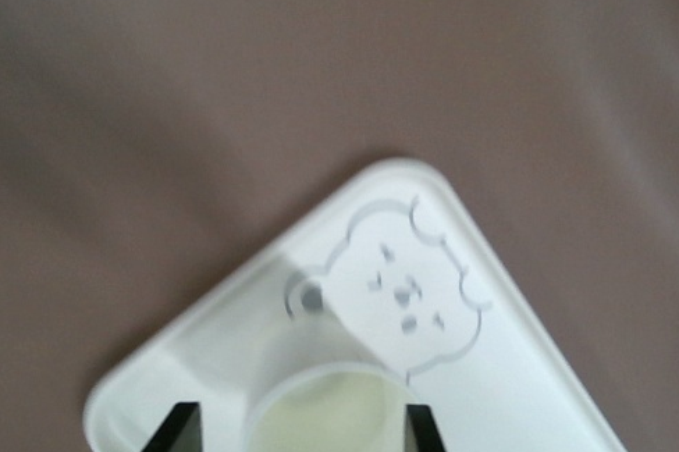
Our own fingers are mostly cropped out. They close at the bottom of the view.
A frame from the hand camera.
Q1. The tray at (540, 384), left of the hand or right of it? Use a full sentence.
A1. Aligning the TCP with the tray at (540, 384) requires a shift to the right.

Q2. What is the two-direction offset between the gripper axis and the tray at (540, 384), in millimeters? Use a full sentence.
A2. The in-plane displacement from the gripper axis to the tray at (540, 384) amounts to 131 mm right and 34 mm down.

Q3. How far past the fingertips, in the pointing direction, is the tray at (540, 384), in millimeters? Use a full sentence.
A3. For the fingertips to be even with the tray at (540, 384), the arm must advance 150 mm.

